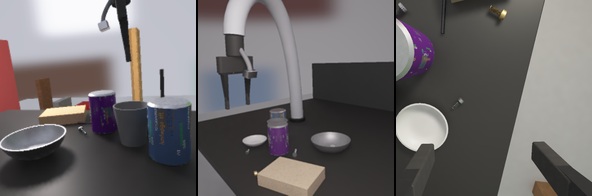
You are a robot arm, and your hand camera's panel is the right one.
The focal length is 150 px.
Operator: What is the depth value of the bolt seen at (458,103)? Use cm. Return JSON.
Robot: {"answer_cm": 27.6}
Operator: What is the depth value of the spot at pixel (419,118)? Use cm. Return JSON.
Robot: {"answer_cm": 27.5}
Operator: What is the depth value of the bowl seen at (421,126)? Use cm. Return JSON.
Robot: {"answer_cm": 27.9}
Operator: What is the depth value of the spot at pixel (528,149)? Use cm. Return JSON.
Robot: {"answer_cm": 132.1}
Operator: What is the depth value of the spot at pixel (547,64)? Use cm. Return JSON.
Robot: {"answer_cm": 117.0}
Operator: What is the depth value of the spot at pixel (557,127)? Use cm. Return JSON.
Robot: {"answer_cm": 131.2}
